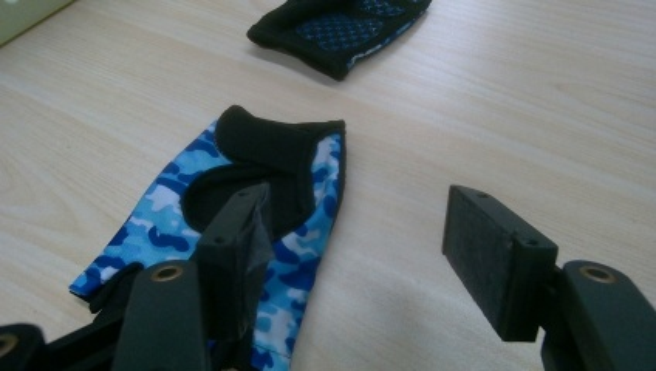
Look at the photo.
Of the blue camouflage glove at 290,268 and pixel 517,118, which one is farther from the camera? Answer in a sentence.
I'd go with pixel 517,118.
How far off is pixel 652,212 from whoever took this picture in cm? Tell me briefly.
Roughly 15.2 centimetres from the viewpoint.
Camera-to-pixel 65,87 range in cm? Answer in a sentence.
That's 20.2 centimetres.
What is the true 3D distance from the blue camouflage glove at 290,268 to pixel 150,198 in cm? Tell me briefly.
About 6.7 centimetres apart.
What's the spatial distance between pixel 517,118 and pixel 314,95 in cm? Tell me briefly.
Straight line: 11.3 centimetres.
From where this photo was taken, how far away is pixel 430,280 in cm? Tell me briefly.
Around 13.6 centimetres.
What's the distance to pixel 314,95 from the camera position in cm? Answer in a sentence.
The depth is 19.4 centimetres.
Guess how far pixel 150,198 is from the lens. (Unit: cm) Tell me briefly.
Roughly 14.2 centimetres from the viewpoint.
